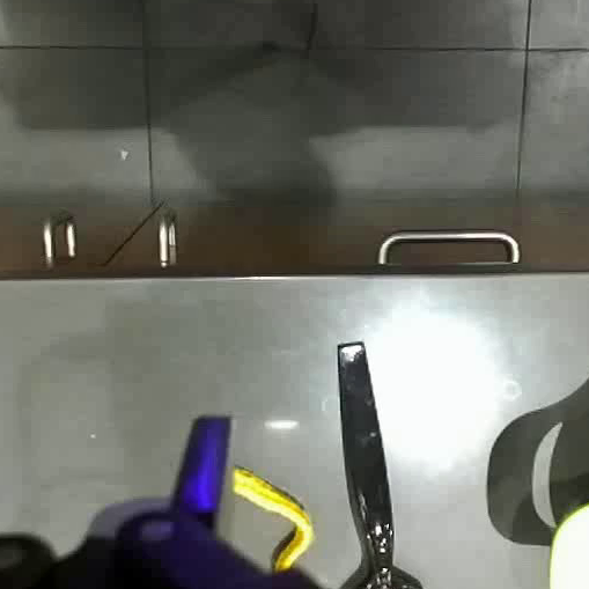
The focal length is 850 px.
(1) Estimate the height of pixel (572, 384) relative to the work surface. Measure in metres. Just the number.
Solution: 0.000
